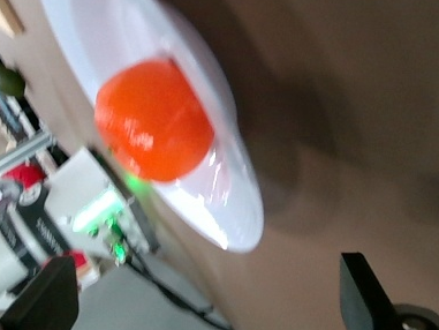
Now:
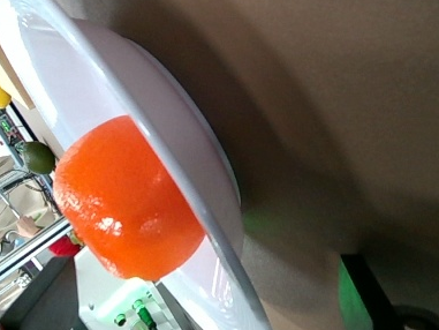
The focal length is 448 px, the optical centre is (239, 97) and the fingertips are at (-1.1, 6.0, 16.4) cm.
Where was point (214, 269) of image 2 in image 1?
[214, 176]
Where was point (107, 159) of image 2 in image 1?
[146, 89]
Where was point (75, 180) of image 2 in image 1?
[118, 104]
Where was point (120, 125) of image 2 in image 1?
[157, 63]
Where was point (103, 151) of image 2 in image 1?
[142, 83]
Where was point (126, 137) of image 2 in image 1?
[162, 73]
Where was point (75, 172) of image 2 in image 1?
[118, 98]
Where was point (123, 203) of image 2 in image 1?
[157, 124]
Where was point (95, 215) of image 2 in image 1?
[132, 132]
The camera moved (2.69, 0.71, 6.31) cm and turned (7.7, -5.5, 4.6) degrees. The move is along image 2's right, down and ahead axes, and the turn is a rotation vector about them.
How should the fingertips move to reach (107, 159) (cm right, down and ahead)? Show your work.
In image 1: (146, 89)
Lens distortion: small
Without the rotation = (146, 89) rotated by (-7.7, 5.5, -4.6) degrees = (192, 155)
Disparity in x = 192 - 107 = 85 px
Pixels from centre = 192 - 239 = -47 px
Depth = (focal length * move right - pixels from centre * move ahead) / disparity = (448 * 2.69 - (-47) * 6.31) / 85 = (1205.12 - (-296.57)) / 85 = 1501.69 / 85 = 17.7 cm
Right of the camera = (x - centre x) * depth / focal length = (107 - 239) * 17.7 / 448 = -5.2 cm
Down from the camera = (y - centre y) * depth / focal length = (159 - 97) * 17.7 / 448 = 2.4 cm
From the fingertips = (right, down, depth) - fingertips = (-5.2, 2.4, 17.7) - (-1.1, 6.0, 16.4) = (-4.1, -3.6, 1.3) cm
Is that point where the fingertips would close? no
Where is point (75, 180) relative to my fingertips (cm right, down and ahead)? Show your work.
In image 1: (118, 104)
Lens distortion: small
Without the rotation = (118, 104) rotated by (-7.7, 5.5, -4.6) degrees = (165, 172)
Disparity in x = 165 - 75 = 90 px
Pixels from centre = 165 - 239 = -74 px
Depth = (focal length * move right - pixels from centre * move ahead) / disparity = (448 * 2.69 - (-74) * 6.31) / 90 = (1205.12 - (-466.94)) / 90 = 1672.06 / 90 = 18.6 cm
Right of the camera = (x - centre x) * depth / focal length = (75 - 239) * 18.6 / 448 = -6.8 cm
Down from the camera = (y - centre y) * depth / focal length = (180 - 97) * 18.6 / 448 = 3.4 cm
From the fingertips = (right, down, depth) - fingertips = (-6.8, 3.4, 18.6) - (-1.1, 6.0, 16.4) = (-5.7, -2.6, 2.2) cm
Is that point where the fingertips would close? no
